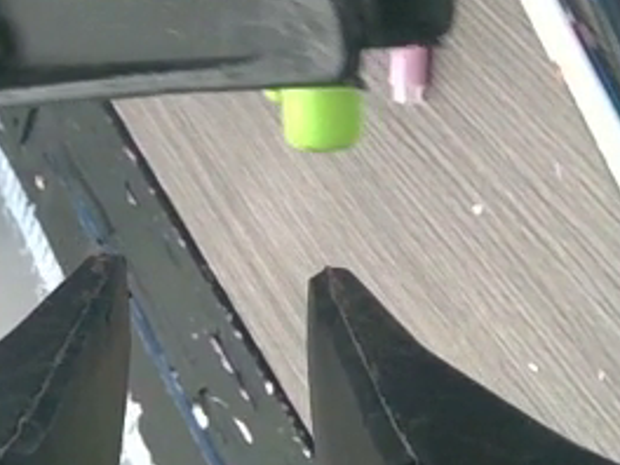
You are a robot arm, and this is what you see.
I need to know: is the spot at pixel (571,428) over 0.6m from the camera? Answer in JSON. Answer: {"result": false}
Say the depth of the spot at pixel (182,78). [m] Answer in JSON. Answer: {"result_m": 0.141}
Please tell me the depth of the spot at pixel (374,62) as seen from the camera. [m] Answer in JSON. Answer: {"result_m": 0.342}
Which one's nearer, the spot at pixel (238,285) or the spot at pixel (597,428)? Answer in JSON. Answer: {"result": "spot at pixel (597,428)"}
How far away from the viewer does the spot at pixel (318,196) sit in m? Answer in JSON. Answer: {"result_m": 0.376}
